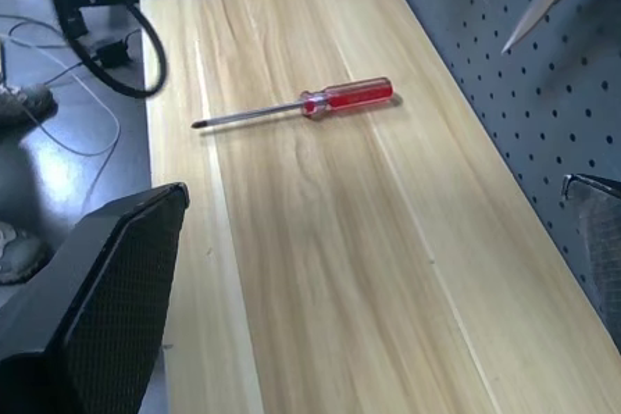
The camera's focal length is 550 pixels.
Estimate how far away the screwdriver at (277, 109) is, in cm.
47.2
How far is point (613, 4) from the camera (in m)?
0.31
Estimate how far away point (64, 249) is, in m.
0.07
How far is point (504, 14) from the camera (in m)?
0.41
